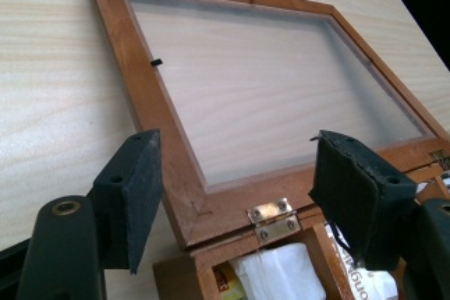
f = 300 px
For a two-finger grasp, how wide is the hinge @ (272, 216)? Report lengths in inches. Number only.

0.6

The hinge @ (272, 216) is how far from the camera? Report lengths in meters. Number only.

0.134

